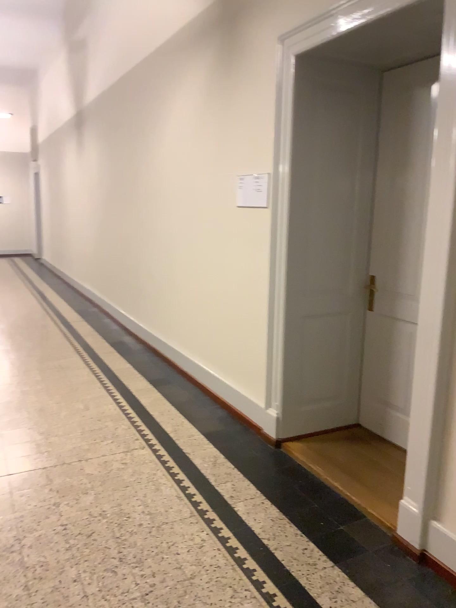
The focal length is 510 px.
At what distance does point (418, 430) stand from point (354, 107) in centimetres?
198

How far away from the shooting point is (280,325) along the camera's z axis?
10.2 ft

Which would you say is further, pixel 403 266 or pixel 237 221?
pixel 237 221

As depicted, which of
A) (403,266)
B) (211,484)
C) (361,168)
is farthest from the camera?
(361,168)

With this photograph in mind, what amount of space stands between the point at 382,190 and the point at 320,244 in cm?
51

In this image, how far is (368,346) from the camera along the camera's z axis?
334 centimetres

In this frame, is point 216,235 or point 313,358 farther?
point 216,235

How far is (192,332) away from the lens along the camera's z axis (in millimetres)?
4320

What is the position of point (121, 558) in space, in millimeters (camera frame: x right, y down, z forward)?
(-460, 1133, 2195)

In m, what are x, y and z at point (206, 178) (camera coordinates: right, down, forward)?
(-0.16, -0.94, 3.97)

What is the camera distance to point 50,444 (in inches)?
127

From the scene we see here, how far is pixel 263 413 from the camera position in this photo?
3295 millimetres

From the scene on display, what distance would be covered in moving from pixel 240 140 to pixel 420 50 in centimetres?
123

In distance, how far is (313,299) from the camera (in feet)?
10.6

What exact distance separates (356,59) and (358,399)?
84.2 inches

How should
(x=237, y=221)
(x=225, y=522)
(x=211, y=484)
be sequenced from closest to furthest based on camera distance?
1. (x=225, y=522)
2. (x=211, y=484)
3. (x=237, y=221)

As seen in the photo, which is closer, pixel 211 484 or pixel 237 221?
pixel 211 484

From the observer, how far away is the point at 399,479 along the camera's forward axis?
9.20 feet

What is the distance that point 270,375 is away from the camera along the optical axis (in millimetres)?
3195

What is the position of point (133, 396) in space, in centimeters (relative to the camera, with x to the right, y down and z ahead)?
(-75, 80, 405)

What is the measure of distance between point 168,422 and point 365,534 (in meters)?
1.62

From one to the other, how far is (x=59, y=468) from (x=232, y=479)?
101 cm

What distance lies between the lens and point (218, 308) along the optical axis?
3.86m
